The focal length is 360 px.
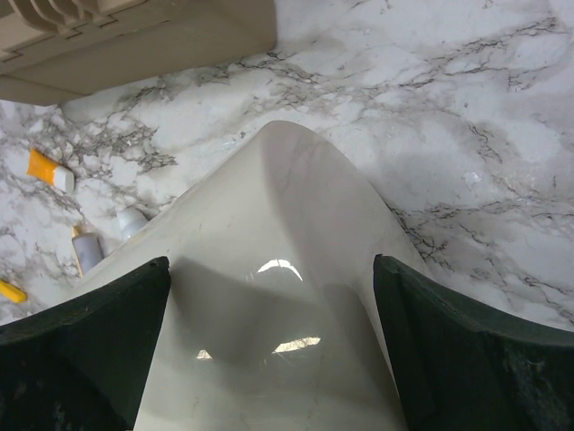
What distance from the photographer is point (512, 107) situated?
0.972 ft

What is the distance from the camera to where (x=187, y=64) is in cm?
41.4

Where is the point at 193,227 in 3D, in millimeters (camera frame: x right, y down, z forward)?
(-38, 5, 144)

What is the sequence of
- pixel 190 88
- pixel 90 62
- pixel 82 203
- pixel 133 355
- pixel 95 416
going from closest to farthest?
pixel 95 416 → pixel 133 355 → pixel 90 62 → pixel 190 88 → pixel 82 203

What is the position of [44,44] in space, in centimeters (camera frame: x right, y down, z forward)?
(-19.6, -13.8, 28.6)

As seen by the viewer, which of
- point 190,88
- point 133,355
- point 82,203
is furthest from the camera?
point 82,203

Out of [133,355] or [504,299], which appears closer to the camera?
[133,355]

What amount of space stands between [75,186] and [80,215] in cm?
4.5

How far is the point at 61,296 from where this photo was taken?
1.903 ft

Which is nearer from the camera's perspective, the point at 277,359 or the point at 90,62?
the point at 277,359

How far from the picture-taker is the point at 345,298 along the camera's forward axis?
125mm

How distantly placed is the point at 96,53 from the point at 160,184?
0.170 metres

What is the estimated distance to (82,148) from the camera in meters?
0.534

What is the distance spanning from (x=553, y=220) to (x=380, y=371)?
260 mm

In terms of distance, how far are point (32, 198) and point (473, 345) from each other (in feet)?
2.322

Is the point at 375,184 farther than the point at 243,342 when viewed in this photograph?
Yes

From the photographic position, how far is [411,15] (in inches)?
12.86

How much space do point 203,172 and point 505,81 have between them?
32.7 cm

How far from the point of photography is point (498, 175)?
30.4 cm

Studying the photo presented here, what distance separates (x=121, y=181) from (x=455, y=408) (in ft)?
1.677

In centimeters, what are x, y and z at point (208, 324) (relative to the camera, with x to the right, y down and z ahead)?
(-2.9, 4.0, 13.0)

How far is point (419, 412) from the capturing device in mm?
101

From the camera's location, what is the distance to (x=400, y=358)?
11.6 centimetres
